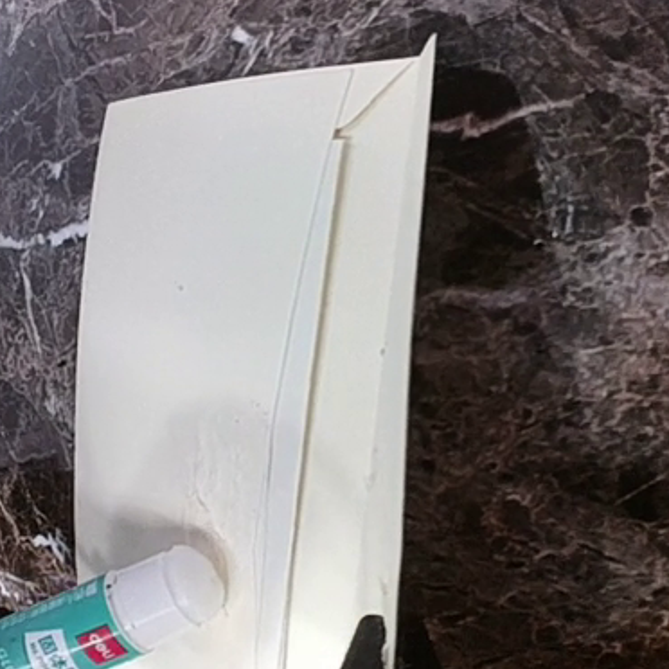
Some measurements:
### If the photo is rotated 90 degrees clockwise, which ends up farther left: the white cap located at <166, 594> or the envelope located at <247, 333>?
the white cap

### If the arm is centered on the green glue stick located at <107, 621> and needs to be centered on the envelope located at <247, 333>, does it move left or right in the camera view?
right

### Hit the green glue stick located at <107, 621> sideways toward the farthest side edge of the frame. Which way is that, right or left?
right

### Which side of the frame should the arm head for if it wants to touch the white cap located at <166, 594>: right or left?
left

